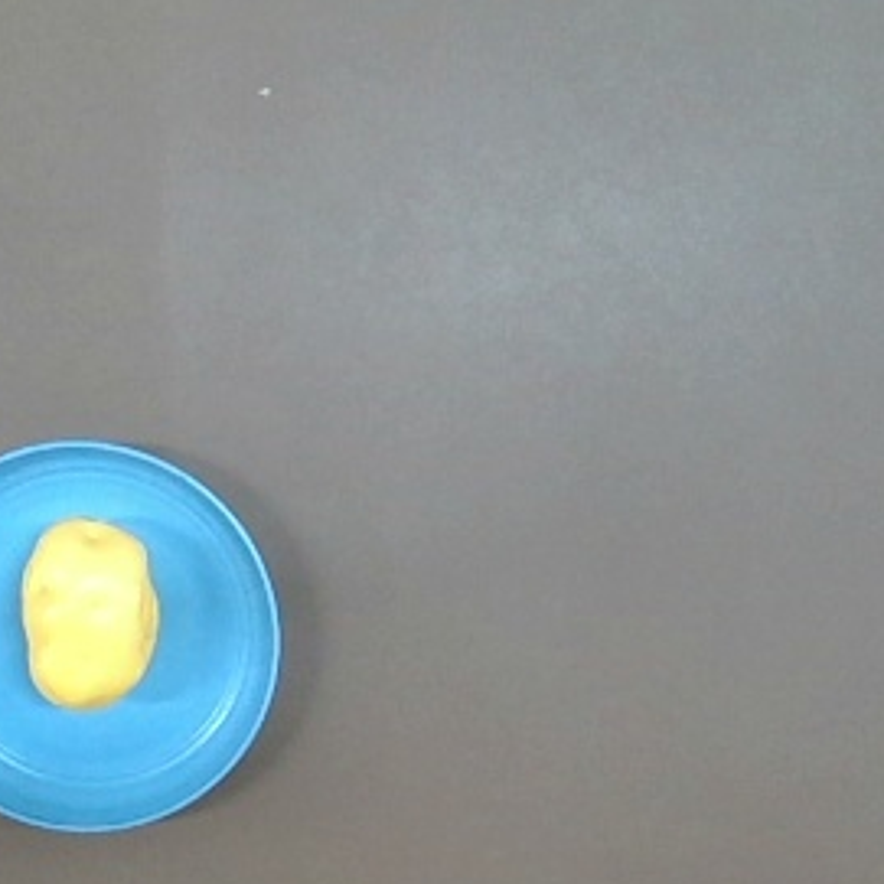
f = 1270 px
[request] Would the gripper need to open wider for the blue plate near 115,768 than for the yellow potato?
[reply] Yes.
[request] Comparing the blue plate near 115,768 with the yellow potato, is it an error to call the blue plate near 115,768 the smaller one?
[reply] Yes.
